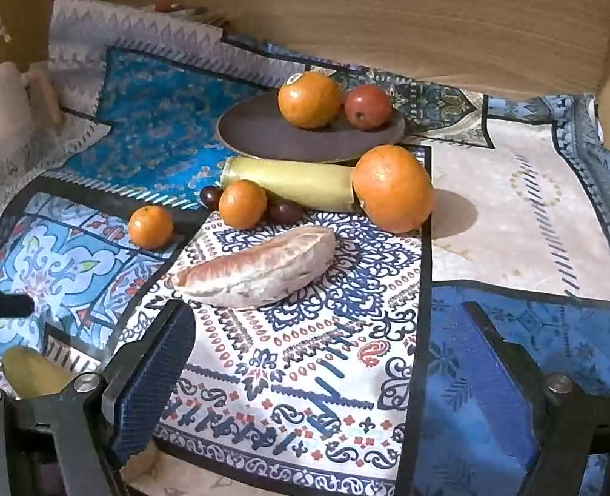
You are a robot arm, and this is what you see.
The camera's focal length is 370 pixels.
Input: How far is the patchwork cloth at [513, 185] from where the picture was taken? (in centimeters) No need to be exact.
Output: approx. 31 cm
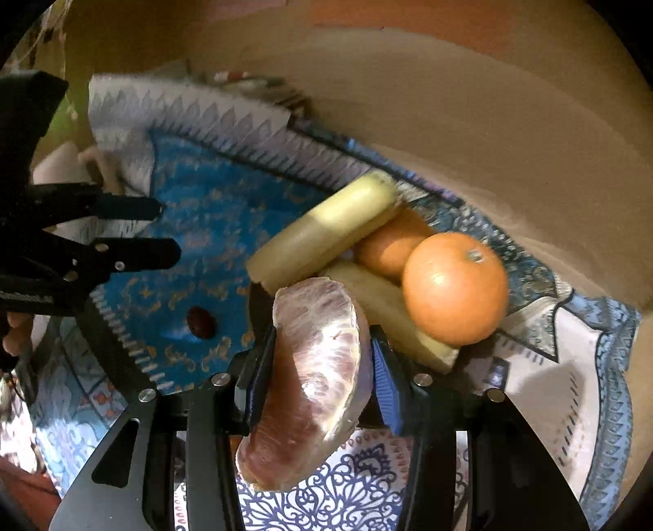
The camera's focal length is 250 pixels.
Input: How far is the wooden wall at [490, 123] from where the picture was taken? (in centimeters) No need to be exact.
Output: approx. 16 cm
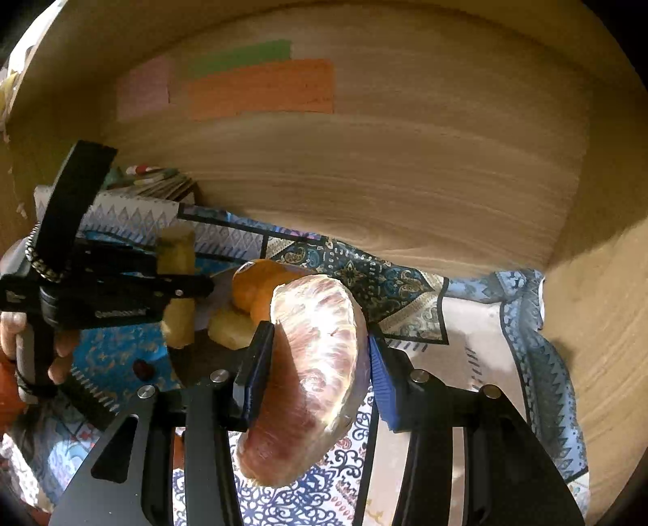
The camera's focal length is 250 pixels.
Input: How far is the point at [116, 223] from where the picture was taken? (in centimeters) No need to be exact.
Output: approx. 23 cm
